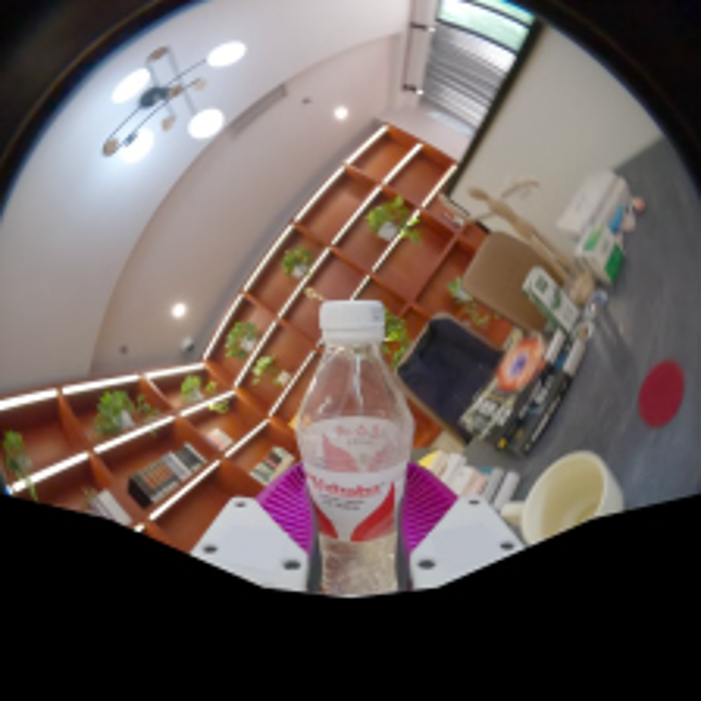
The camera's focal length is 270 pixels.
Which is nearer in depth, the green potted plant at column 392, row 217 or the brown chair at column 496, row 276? the brown chair
